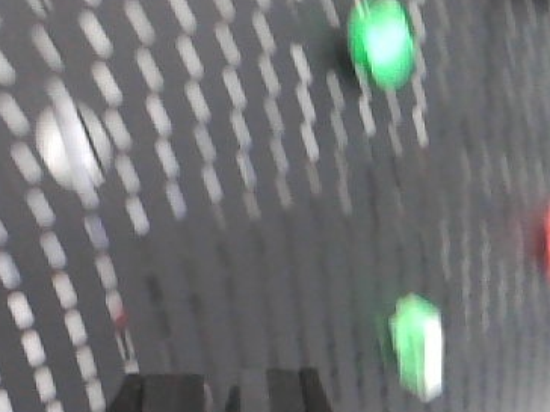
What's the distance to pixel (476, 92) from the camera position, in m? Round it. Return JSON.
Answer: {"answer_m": 0.37}
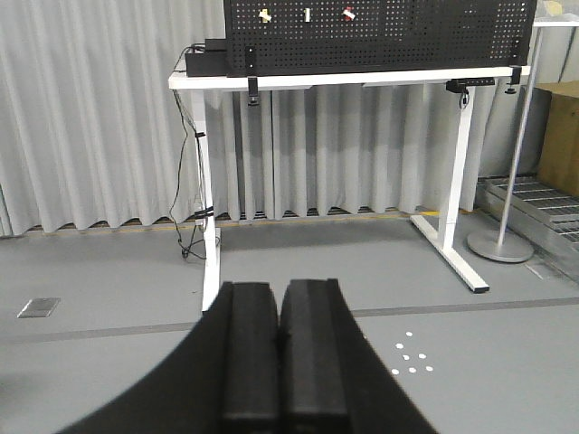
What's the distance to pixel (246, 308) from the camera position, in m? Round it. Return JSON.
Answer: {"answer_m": 0.11}
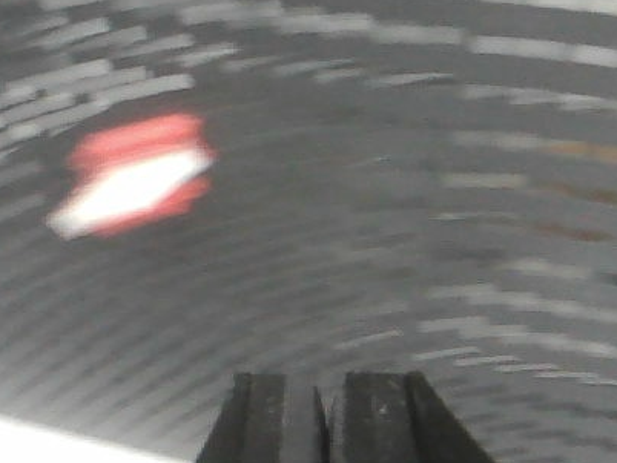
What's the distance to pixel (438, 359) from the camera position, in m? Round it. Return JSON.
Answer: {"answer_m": 0.30}
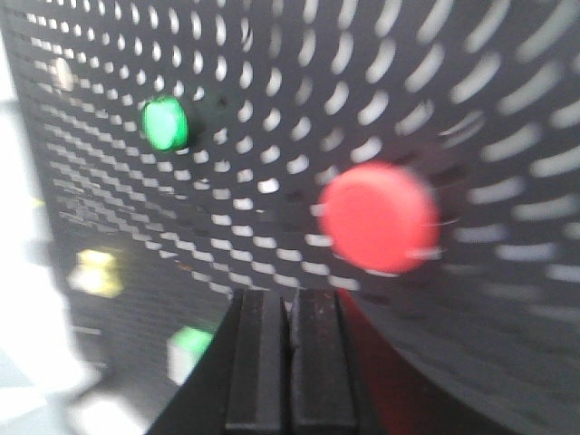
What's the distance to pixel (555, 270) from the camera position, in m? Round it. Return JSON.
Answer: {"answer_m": 0.16}
